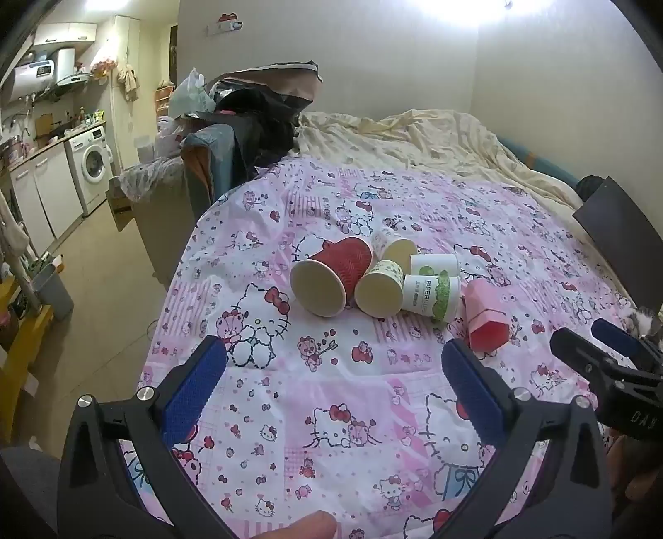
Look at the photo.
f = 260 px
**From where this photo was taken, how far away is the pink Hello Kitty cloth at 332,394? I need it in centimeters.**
approx. 26.2 cm

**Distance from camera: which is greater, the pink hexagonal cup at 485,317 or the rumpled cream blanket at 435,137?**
the rumpled cream blanket

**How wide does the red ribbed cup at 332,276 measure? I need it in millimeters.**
approx. 76 mm

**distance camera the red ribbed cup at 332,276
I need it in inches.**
approx. 12.3 in

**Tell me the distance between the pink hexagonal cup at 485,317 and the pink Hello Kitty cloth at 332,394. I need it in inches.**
approx. 8.9 in

